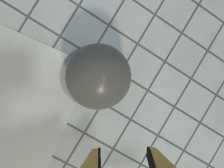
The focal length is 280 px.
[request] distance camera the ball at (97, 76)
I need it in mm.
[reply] 173 mm
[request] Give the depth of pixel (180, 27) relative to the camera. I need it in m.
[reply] 0.231 m
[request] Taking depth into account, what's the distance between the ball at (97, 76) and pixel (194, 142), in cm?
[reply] 12.2 cm
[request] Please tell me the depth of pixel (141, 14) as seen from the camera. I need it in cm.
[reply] 22.3 cm
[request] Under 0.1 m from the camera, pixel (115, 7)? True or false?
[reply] False
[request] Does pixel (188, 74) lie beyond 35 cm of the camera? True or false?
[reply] False
